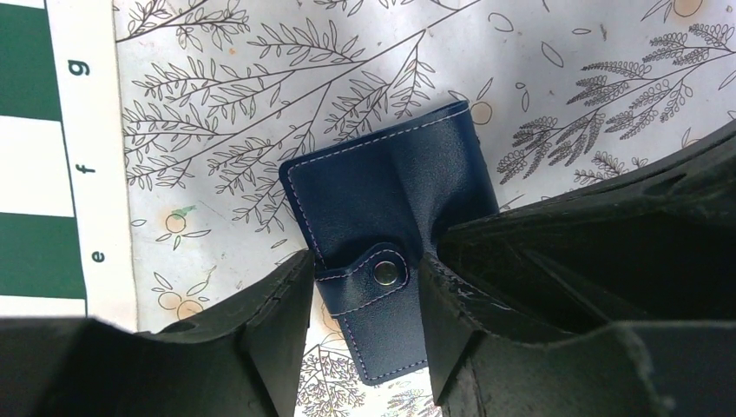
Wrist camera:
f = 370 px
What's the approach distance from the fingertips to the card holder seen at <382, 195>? Approx. 1.6 cm.
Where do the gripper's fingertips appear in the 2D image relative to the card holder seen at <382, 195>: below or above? Below.
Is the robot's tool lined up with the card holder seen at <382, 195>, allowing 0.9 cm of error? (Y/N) N
